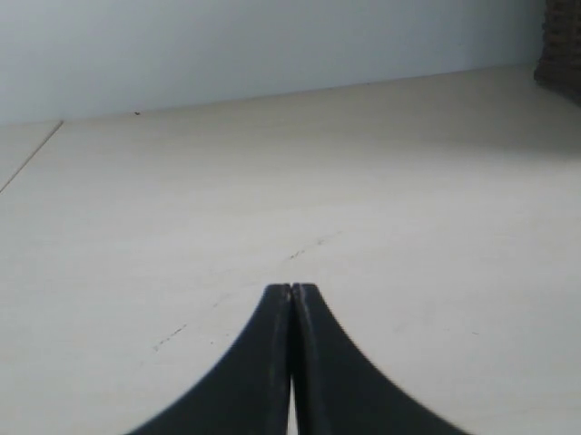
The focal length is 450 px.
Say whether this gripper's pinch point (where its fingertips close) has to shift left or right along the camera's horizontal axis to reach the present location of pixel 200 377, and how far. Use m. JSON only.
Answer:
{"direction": "left", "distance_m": 0.058}

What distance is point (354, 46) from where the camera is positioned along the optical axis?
642mm

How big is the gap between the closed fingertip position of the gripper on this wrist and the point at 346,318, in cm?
20.2

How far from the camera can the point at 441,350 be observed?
0.925 feet

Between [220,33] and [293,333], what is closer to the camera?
[293,333]

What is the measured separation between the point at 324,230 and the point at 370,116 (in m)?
0.238

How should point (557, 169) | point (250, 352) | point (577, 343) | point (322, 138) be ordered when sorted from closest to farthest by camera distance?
point (250, 352) → point (577, 343) → point (557, 169) → point (322, 138)

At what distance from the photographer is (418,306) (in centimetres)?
31.3

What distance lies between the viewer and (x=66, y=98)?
670 millimetres

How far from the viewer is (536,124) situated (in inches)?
20.05

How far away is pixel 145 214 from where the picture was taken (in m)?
0.449

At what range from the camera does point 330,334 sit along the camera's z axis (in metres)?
0.088

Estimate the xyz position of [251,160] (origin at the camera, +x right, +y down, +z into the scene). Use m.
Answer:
(-0.043, -0.042, 0.515)

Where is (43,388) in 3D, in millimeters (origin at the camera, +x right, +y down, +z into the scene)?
(-160, 124, 293)

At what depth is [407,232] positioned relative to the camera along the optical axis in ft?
1.245

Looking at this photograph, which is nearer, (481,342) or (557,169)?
(481,342)

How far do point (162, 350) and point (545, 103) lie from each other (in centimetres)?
51.4

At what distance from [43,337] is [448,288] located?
297 mm

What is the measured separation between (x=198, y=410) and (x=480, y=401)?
0.783 ft

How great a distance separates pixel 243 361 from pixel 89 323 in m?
0.300

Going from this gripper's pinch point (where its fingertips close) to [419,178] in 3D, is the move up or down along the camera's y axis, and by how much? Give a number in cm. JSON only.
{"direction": "up", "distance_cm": 5.0}

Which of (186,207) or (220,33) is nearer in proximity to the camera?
(186,207)

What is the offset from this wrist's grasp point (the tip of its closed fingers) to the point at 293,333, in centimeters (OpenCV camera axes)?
(-0.1, -0.3, -2.4)

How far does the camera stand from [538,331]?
28.6cm

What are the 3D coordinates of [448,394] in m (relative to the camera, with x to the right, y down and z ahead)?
(0.091, 0.113, 0.258)

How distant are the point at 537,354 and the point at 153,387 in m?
0.236

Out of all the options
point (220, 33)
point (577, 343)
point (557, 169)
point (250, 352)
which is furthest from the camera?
point (220, 33)
